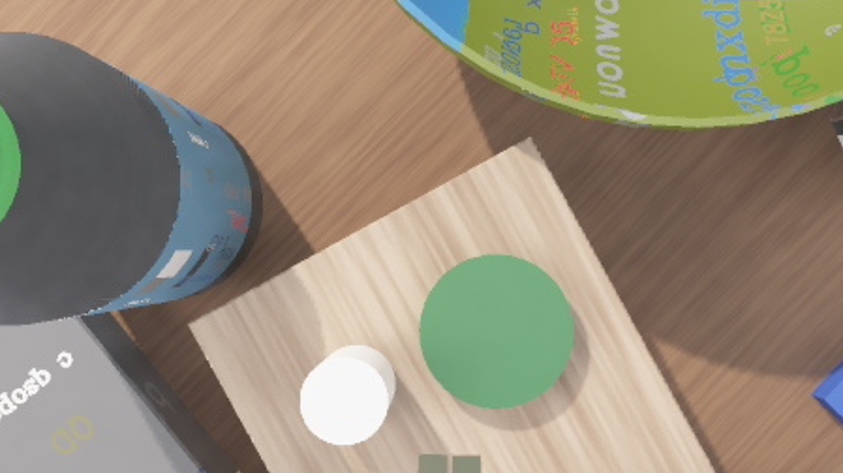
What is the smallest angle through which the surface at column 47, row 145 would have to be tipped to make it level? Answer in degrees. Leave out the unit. 60
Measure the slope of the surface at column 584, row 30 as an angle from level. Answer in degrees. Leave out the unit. 39
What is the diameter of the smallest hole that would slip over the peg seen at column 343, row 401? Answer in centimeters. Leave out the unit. 2
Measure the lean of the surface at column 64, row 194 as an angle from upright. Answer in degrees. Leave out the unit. 30
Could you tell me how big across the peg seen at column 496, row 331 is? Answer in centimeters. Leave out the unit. 4
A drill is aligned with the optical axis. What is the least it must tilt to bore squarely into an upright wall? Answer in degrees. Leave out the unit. 88
